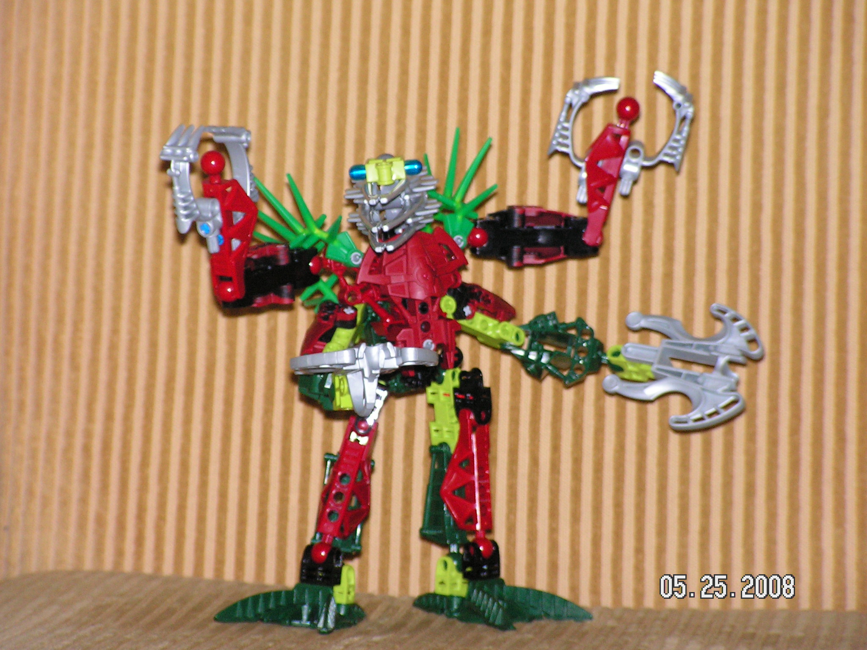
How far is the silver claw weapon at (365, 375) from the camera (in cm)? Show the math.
Opposite edges: (299, 373), (427, 349)
Real size ≈ 5.5 cm
Apparent size = √((427 - 299)² + (373 - 349)²) = 130 px
Focal length ≈ 4380 px
Depth = focal length · real size / apparent size = 4380 · 5.5 / 130 = 185.3 cm
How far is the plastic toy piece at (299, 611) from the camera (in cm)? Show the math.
Opposite edges: (233, 603), (364, 618)
Real size ≈ 5.8 cm
Apparent size = √((364 - 233)² + (618 - 603)²) = 132 px
Depth = focal length · real size / apparent size = 4380 · 5.8 / 132 = 192.5 cm
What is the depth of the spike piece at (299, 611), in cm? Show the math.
Opposite edges: (233, 603), (363, 618)
Real size ≈ 5.8 cm
Apparent size = √((363 - 233)² + (618 - 603)²) = 131 px
Depth = focal length · real size / apparent size = 4380 · 5.8 / 131 = 193.9 cm
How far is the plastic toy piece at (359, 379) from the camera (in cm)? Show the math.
Opposite edges: (299, 374), (429, 349)
Real size ≈ 5.6 cm
Apparent size = √((429 - 299)² + (374 - 349)²) = 132 px
Depth = focal length · real size / apparent size = 4380 · 5.6 / 132 = 185.8 cm
